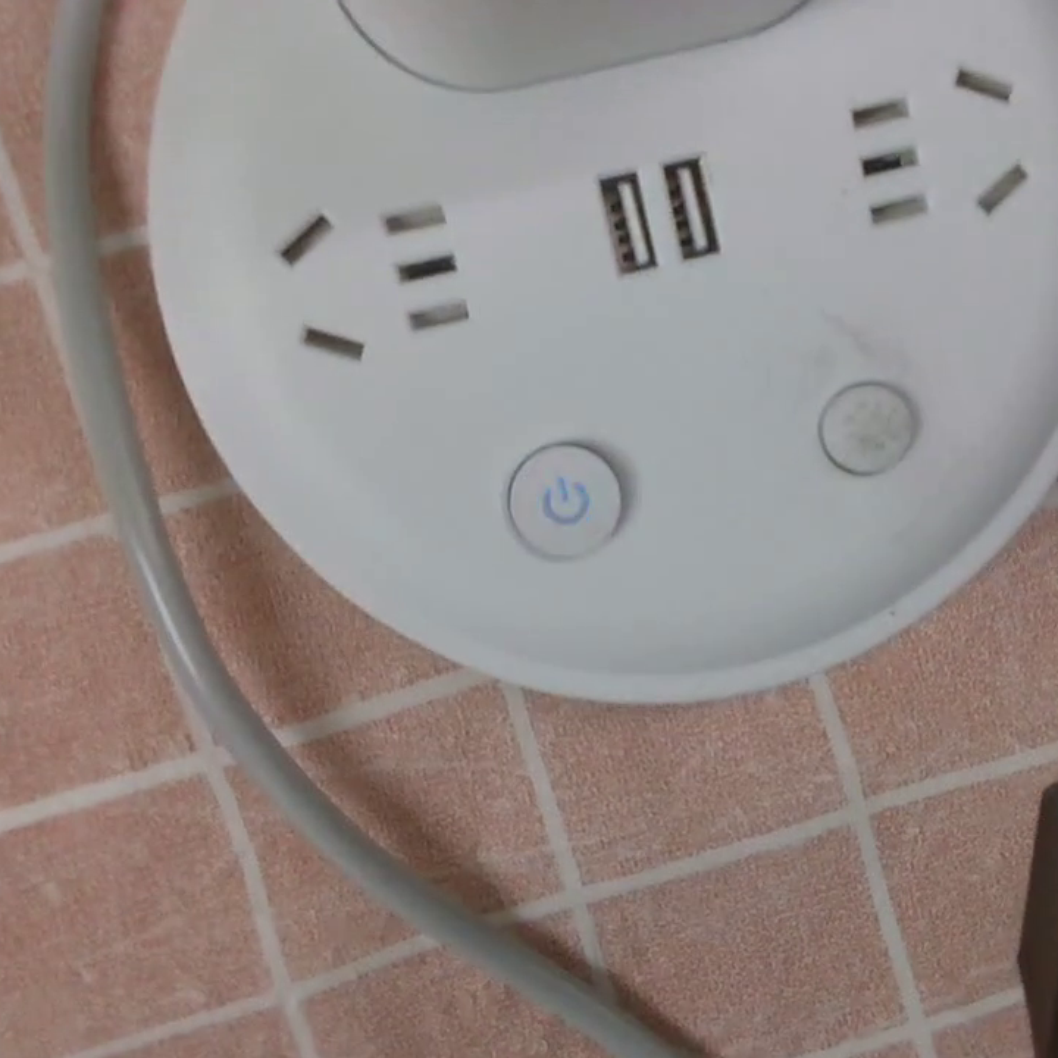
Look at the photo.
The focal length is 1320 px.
Scanning this image left to right, as in English, would you reach the plain button located at x=870, y=429 before or after the centre?
[1] before
[2] after
-> 2
Would the plain button located at x=870, y=429 be in the half of this photo touching the neighbouring image if the neighbour went on the left?
[1] yes
[2] no
-> 2
